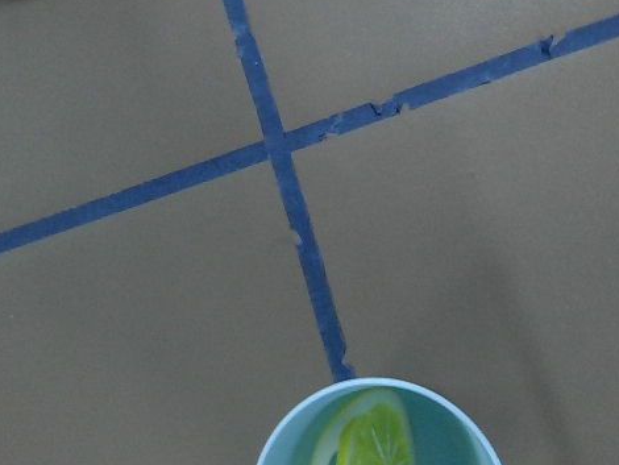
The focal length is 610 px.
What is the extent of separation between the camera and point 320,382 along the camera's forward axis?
26.7 centimetres

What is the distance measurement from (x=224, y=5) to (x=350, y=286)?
149 millimetres

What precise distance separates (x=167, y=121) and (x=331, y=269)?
10.7 cm

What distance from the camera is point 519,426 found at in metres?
0.246

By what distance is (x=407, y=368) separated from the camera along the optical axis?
0.259m

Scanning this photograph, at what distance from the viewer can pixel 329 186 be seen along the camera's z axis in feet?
0.905

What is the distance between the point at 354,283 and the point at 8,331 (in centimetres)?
17.0

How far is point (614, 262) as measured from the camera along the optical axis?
0.802 feet

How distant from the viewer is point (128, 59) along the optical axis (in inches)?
12.06

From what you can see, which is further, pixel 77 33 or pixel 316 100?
pixel 77 33

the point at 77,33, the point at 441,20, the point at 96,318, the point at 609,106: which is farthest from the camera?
the point at 77,33

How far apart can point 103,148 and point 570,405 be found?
0.243m

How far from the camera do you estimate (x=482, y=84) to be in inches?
10.44

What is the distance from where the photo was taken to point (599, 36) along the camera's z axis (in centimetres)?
25.6

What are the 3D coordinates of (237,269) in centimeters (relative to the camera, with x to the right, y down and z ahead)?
(-3.3, 1.7, 28.1)

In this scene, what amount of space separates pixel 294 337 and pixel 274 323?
0.036ft

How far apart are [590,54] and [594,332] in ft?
0.391

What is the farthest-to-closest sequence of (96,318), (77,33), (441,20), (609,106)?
1. (77,33)
2. (96,318)
3. (441,20)
4. (609,106)

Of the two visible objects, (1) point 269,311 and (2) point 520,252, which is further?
(1) point 269,311

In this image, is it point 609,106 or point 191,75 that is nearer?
point 609,106

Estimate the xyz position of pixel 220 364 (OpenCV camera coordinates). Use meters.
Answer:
(-0.040, 0.059, 0.278)

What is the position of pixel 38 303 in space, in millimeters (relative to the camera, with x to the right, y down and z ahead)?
(-129, 34, 302)

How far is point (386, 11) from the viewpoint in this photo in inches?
11.00
